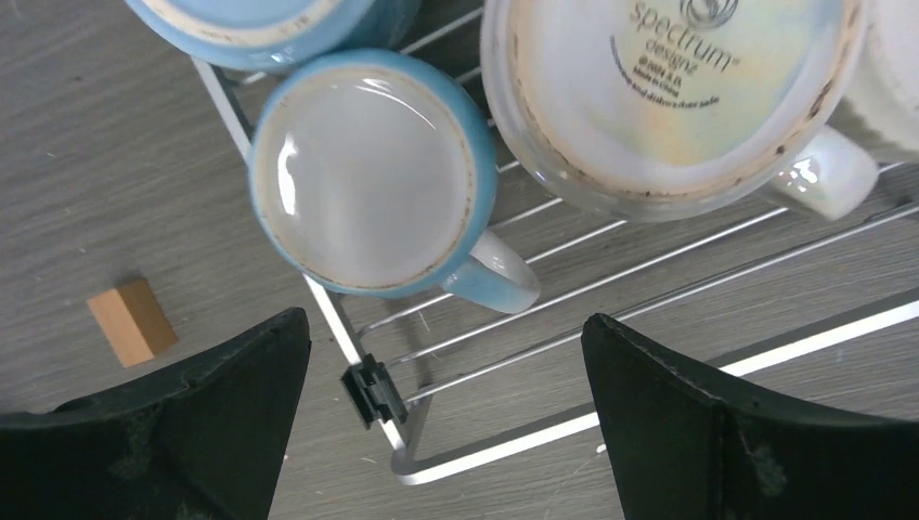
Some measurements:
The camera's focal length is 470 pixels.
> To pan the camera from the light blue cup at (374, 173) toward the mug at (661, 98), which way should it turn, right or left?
right
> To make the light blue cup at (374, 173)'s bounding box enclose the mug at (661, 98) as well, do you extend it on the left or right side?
right
